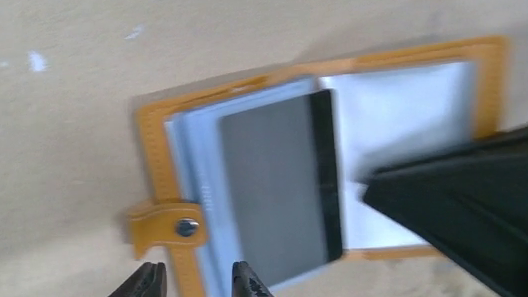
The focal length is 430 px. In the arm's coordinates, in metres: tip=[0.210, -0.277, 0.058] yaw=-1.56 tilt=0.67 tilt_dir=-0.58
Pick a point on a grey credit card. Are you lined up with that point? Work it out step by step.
Grey credit card: at (275, 190)
Where the gripper would land if lowered straight down: (164, 234)
Offset right in the picture ~ 0.052 m
Offset up in the picture ~ 0.014 m
Picture right, in the arm's axes = (cos(yaw), sin(yaw)) = (cos(-1.56), sin(-1.56)) = (0.011, -1.000)
Picture up, in the arm's axes = (-sin(yaw), cos(yaw)) = (1.000, 0.011)
Move = offset right * picture right + offset up * picture up = 0.052 * (0.011, -1.000) + 0.014 * (1.000, 0.011) = (0.015, -0.052) m
Goal = tip + move = (0.210, -0.277) + (0.015, -0.052) = (0.225, -0.329) m
Length of the move = sqrt(0.015**2 + (-0.052)**2) = 0.054 m
Lined up (within 0.02 m)? 0.054 >= 0.02, so no
